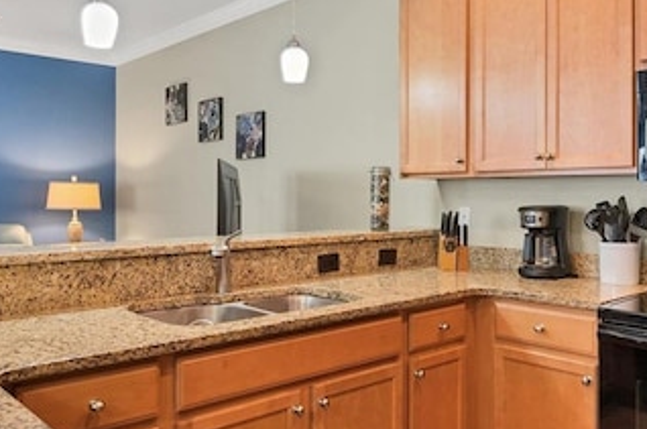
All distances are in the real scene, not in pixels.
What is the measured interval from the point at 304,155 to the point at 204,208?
145 cm

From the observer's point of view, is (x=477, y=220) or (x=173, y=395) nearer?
(x=173, y=395)

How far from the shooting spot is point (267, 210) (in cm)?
451

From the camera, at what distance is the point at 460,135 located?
2.85 m

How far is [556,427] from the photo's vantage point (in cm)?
223

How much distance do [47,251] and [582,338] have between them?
1.84m

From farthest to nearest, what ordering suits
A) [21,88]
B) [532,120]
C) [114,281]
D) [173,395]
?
[21,88] > [532,120] > [114,281] > [173,395]

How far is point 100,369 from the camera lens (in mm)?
1548

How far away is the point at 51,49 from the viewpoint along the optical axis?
6066mm

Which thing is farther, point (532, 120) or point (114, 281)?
point (532, 120)

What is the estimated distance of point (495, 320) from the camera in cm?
242

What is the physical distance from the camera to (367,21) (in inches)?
143

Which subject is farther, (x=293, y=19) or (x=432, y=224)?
(x=293, y=19)

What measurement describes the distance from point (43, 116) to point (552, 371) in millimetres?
5440

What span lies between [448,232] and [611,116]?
3.08ft

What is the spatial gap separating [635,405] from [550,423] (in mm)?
371

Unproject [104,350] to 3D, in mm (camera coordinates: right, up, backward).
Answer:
(-536, -334, -1551)

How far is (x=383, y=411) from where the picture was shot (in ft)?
7.07

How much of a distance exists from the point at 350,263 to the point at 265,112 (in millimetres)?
1946

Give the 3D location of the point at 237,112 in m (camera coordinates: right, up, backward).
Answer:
(-0.66, 0.79, -4.79)

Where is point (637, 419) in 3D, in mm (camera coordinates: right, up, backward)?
(999, -651, -1948)

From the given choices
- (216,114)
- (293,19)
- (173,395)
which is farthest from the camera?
(216,114)

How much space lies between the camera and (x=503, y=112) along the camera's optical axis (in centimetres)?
270
